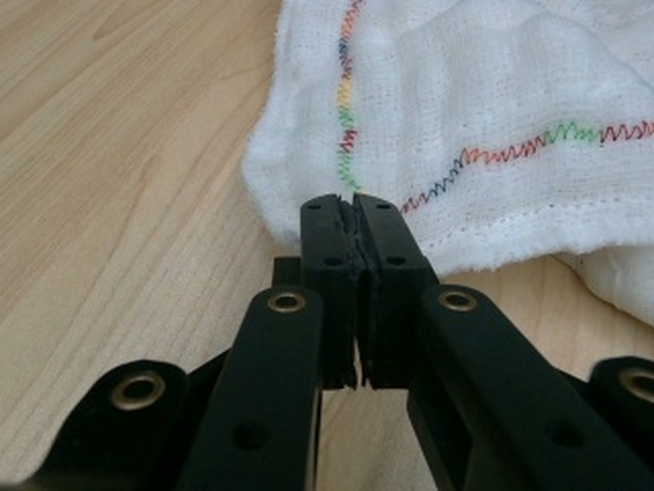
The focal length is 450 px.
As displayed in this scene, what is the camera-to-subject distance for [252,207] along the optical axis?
14.3cm

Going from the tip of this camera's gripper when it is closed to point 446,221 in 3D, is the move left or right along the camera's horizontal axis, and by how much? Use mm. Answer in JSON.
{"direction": "right", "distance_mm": 31}

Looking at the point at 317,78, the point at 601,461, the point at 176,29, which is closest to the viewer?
the point at 601,461

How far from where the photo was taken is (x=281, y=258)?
0.340ft

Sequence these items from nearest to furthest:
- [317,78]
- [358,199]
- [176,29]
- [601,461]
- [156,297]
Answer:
[601,461], [358,199], [156,297], [317,78], [176,29]

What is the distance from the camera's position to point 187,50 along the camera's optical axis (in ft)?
0.596

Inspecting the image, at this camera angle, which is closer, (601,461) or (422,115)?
(601,461)

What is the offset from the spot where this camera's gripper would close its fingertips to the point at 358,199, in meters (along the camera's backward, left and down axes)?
(0.000, -0.006, -0.007)

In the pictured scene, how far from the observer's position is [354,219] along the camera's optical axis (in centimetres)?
10.8

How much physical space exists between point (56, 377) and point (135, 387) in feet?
0.245

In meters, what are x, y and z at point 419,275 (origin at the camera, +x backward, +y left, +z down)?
(-0.082, -0.017, 0.005)

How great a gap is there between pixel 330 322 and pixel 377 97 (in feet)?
0.302

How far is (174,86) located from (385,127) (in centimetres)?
8.7

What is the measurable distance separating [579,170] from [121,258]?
13.3cm

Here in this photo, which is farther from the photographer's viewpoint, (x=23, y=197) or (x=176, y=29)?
(x=176, y=29)

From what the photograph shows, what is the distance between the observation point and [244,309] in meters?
0.129

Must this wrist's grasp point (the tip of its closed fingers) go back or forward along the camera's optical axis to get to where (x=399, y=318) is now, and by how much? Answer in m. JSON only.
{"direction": "back", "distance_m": 0.025}

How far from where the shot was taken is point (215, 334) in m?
0.125

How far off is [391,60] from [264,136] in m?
0.053

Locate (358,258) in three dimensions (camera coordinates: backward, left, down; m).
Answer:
(-0.094, -0.007, 0.003)

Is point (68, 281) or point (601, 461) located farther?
point (68, 281)

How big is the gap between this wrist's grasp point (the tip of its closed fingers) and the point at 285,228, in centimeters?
2.6

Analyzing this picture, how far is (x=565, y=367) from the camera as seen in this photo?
123 mm

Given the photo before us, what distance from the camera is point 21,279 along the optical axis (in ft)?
0.433

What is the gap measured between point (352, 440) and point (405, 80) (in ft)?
0.377

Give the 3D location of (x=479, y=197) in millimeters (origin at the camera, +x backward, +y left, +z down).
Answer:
(-119, -41, -13)

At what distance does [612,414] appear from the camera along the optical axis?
5.8 cm
